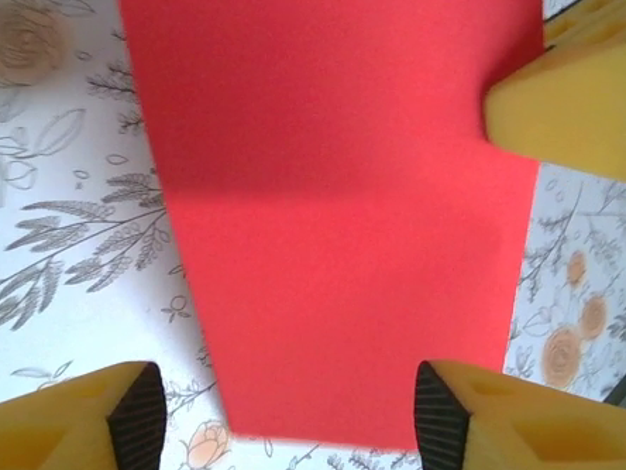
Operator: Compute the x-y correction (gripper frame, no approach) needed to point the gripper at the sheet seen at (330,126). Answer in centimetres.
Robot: 1.1 right; 2.5 up
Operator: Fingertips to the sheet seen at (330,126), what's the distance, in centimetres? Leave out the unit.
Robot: 6.7
